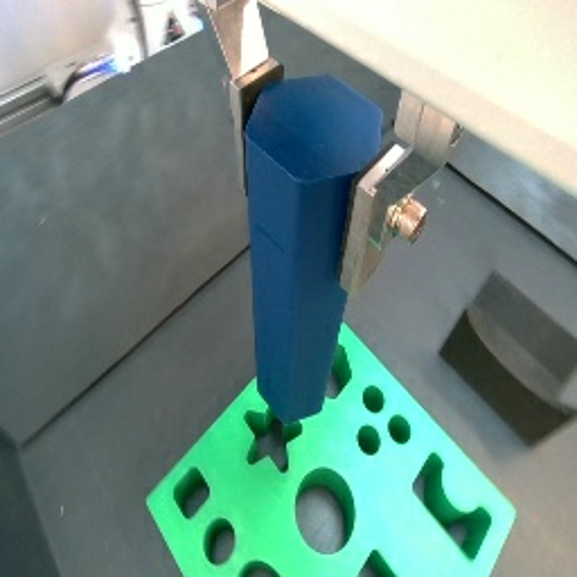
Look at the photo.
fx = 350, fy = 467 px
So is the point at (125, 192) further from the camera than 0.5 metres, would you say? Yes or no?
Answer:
No
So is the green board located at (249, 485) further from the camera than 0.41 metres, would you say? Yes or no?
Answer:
No
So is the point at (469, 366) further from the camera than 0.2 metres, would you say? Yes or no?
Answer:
Yes
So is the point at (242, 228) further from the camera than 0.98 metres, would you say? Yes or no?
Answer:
No
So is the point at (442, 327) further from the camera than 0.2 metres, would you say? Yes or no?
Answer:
Yes
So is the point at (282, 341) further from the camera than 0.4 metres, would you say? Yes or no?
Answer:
No
